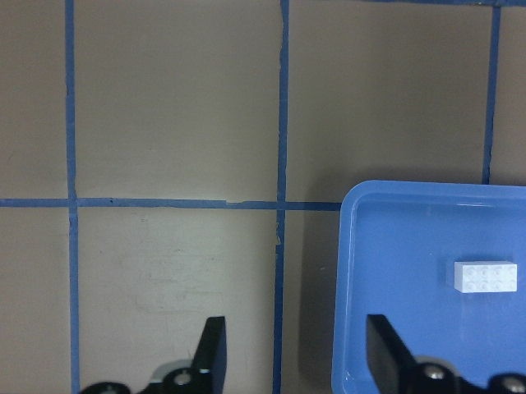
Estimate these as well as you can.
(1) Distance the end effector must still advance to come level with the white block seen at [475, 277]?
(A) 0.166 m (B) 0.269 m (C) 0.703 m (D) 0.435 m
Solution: (B) 0.269 m
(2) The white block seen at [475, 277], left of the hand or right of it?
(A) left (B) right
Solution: (B) right
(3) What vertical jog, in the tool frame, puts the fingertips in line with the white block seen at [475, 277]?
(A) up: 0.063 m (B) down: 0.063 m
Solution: (B) down: 0.063 m
